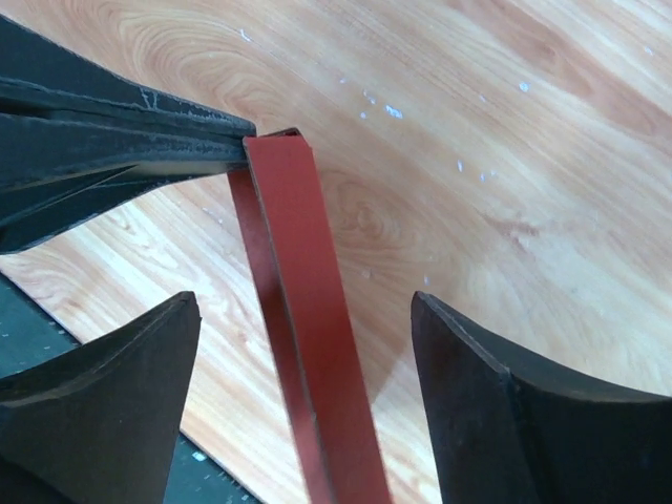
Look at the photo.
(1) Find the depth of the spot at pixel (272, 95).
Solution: 0.211 m.
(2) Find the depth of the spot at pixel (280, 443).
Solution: 0.247 m.
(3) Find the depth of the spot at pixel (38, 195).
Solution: 0.102 m.
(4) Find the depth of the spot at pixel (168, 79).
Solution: 0.218 m.
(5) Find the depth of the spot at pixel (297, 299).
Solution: 0.125 m.
